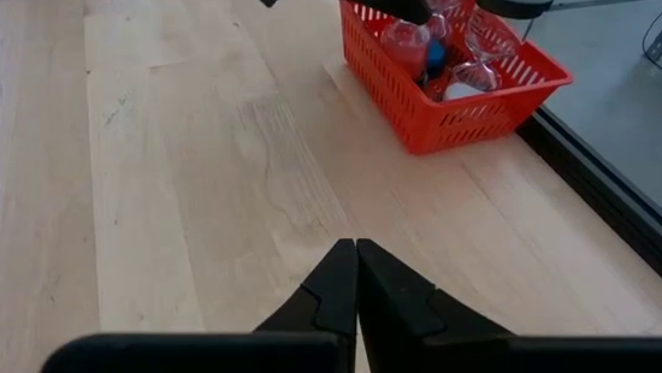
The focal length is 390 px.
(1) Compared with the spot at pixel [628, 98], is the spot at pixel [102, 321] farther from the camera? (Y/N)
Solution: N
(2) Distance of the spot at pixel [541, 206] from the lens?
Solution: 26.0 centimetres
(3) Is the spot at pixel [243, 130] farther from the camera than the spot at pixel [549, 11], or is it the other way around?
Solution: the spot at pixel [549, 11]
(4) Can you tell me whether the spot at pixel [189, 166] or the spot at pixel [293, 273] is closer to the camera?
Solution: the spot at pixel [293, 273]
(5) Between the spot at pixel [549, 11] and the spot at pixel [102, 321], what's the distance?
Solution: 274.1 centimetres
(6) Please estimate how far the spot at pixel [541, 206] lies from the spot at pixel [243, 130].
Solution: 20.7 centimetres
